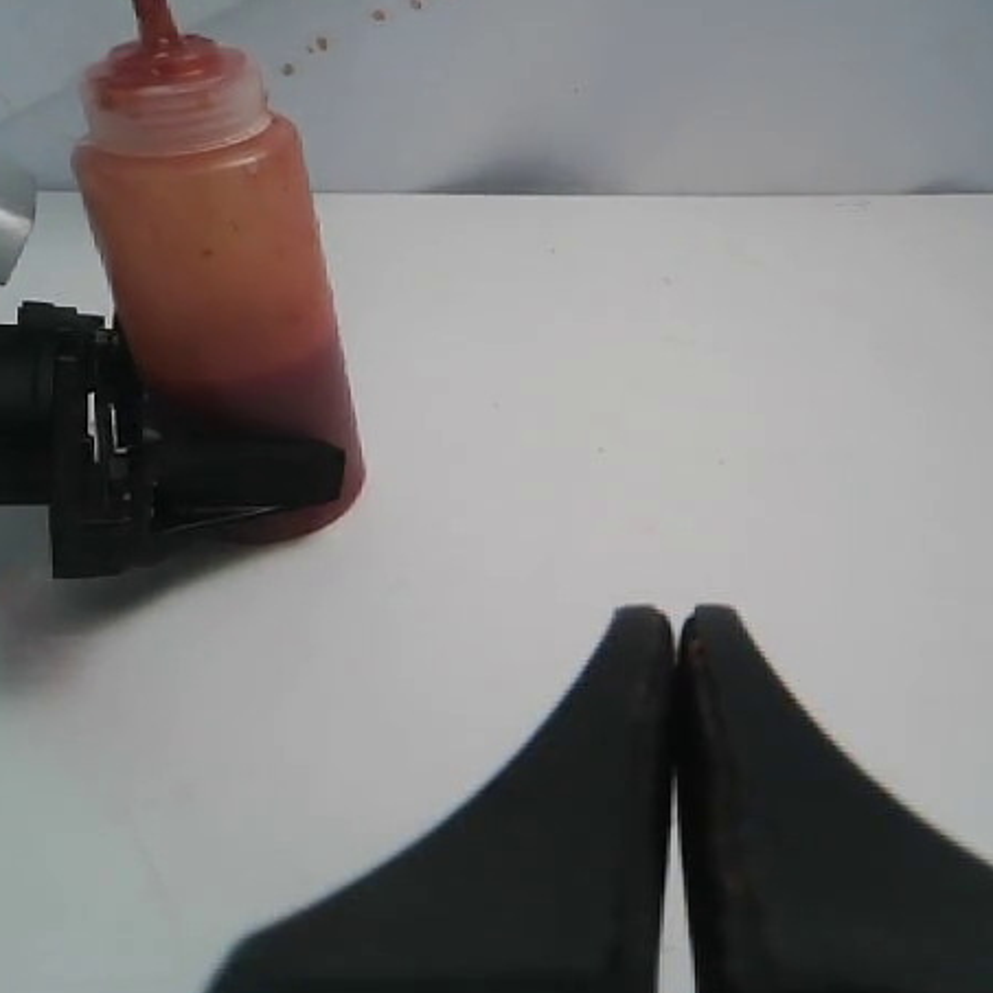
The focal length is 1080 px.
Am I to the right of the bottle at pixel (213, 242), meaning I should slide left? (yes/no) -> Yes
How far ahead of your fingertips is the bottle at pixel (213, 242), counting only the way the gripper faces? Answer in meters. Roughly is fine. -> Around 0.26 meters forward.
